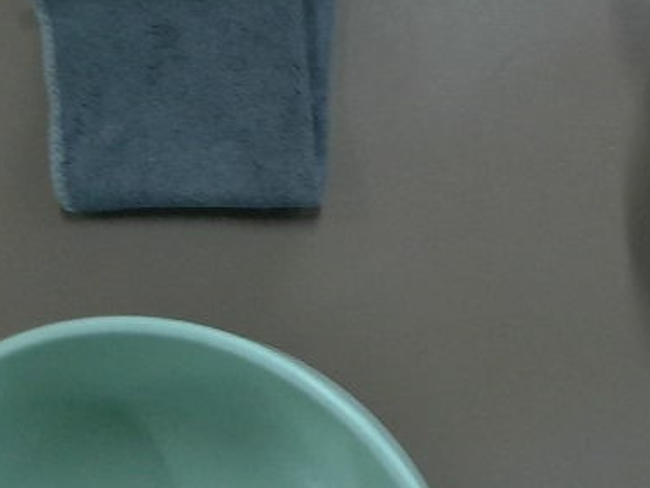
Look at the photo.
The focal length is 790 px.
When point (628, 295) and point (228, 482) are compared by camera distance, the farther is point (628, 295).
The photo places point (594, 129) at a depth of 0.373 meters.
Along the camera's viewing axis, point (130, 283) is 0.387 meters out.
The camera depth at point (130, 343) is 0.174 meters.
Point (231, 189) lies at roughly 0.375 meters from the camera.
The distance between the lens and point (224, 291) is 0.384 meters.
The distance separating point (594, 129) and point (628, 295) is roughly 0.082 meters.
